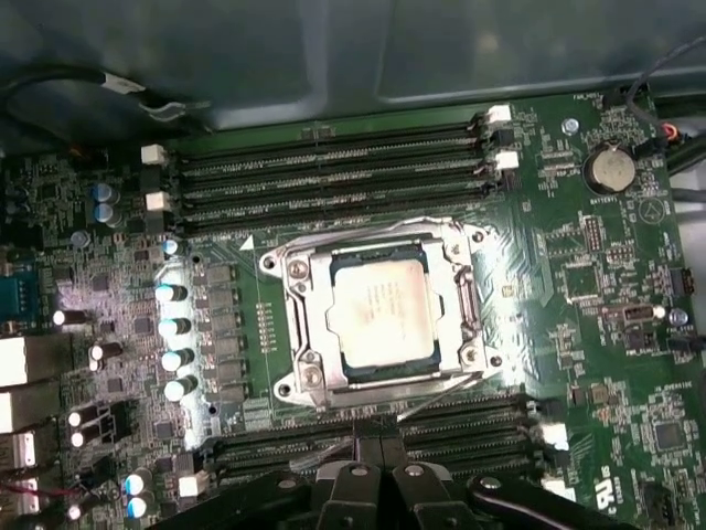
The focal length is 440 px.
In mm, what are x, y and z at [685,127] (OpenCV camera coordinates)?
(172, -73, 222)

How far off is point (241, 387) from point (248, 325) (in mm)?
26

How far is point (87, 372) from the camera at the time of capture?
18.8 cm

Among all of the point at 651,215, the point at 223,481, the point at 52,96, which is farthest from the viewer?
the point at 651,215

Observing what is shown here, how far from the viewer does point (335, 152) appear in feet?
0.652

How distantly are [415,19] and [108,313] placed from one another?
16.9 cm

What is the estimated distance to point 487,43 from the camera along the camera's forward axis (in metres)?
0.159

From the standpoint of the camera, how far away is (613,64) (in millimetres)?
187

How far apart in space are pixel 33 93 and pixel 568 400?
0.797 ft

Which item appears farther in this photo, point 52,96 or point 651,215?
point 651,215

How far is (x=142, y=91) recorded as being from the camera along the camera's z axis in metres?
0.163

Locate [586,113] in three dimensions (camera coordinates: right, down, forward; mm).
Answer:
(112, -74, 206)

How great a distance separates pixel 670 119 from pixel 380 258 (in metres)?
0.173

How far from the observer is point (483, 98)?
0.661 ft

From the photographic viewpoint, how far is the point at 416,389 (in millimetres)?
191

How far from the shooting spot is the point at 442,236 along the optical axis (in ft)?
0.640

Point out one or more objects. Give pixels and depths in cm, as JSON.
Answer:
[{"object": "cpu cover", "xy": [299, 319], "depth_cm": 18.9}]
